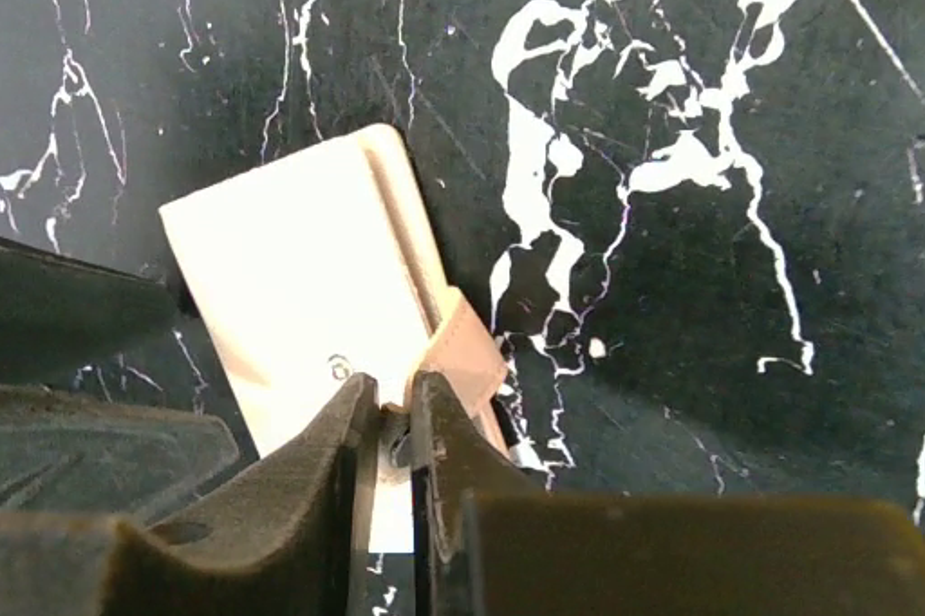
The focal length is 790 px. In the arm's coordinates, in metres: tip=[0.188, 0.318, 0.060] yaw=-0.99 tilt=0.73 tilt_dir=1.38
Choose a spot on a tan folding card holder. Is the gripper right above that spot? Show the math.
Tan folding card holder: at (298, 239)
Where the gripper would land: (482, 323)
Offset right in the image: about -0.035 m
Offset up in the image: about 0.019 m
Image right, in the arm's axes = (cos(yaw), sin(yaw)) = (cos(-0.99), sin(-0.99)) = (0.549, -0.836)
Image up, in the arm's axes = (-sin(yaw), cos(yaw)) = (0.836, 0.549)
Move = offset right * image right + offset up * image up = -0.035 * (0.549, -0.836) + 0.019 * (0.836, 0.549) = (-0.003, 0.040) m
Target = tip + move = (0.188, 0.318) + (-0.003, 0.040) = (0.185, 0.358) m
Distance to move = sqrt((-0.003)^2 + 0.040^2) = 0.040 m
Lined up (within 0.02 m)? 0.040 >= 0.02, so no
